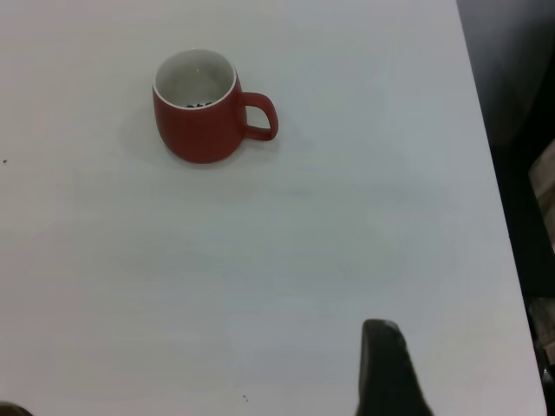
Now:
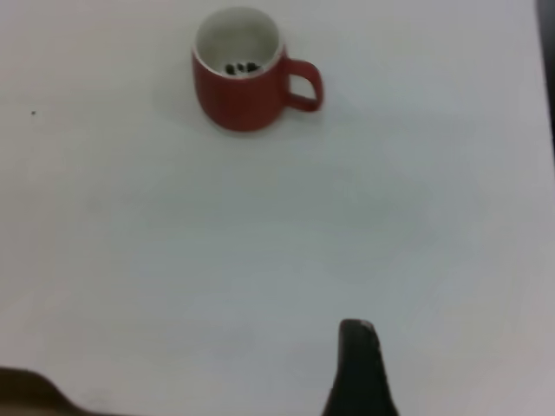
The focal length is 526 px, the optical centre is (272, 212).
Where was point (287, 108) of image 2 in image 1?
[245, 139]
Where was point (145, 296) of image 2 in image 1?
[119, 321]
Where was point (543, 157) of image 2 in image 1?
[482, 165]
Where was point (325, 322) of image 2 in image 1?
[295, 330]
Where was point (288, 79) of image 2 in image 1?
[243, 111]
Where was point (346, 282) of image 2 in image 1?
[312, 291]
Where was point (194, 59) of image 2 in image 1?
[155, 97]
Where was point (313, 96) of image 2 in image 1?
[268, 126]
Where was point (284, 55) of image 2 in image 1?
[237, 88]
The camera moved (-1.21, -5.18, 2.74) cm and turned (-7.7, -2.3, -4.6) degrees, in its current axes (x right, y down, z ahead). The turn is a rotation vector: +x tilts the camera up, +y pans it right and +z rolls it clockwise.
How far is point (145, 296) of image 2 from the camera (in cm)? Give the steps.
In image 1: (119, 321)
Lens distortion: small
With the camera's turn undone = (119, 321) rotated by (7.7, 2.3, 4.6) degrees = (139, 237)
Disparity in y = 237 - 296 = -59 px
Pixels from centre = 237 - 212 = 25 px
Depth = (focal length · move down - pixels from centre · move ahead) / disparity = (526 · (-5.18) - 25 · 2.74) / (-59) = (-2724.68 - 68.5) / (-59) = -2793.18 / (-59) = 47.3 cm
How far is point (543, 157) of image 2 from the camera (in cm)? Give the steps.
In image 1: (482, 165)
Lens distortion: small
With the camera's turn undone = (482, 165) rotated by (7.7, 2.3, 4.6) degrees = (517, 110)
Disparity in y = 110 - 157 = -47 px
Pixels from centre = 110 - 212 = -102 px
Depth = (focal length · move down - pixels from centre · move ahead) / disparity = (526 · (-5.18) - (-102) · 2.74) / (-47) = (-2724.68 - (-279.48)) / (-47) = -2445.2 / (-47) = 52.0 cm
